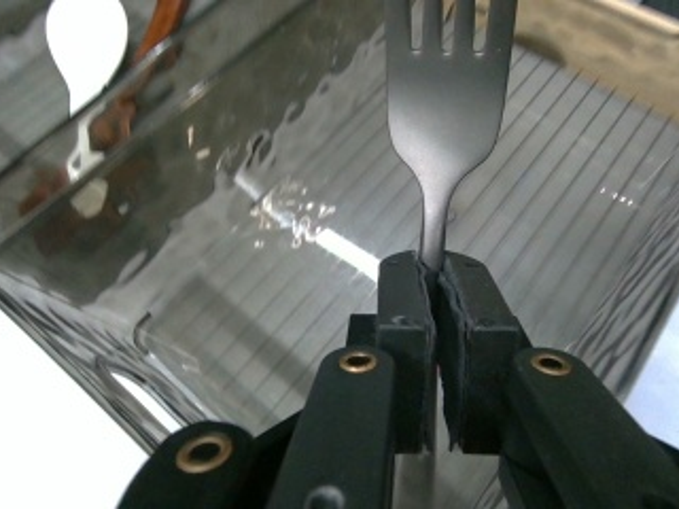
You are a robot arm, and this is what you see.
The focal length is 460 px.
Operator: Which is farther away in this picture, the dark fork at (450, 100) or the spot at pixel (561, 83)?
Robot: The spot at pixel (561, 83).
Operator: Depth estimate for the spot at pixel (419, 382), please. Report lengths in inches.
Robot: 2.9 in.
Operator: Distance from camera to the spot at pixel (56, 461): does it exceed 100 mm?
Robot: Yes.
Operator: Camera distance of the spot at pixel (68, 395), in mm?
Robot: 196 mm.
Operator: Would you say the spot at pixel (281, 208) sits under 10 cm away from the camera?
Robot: No.
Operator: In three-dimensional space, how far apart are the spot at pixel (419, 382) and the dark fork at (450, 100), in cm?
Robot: 5.5 cm.
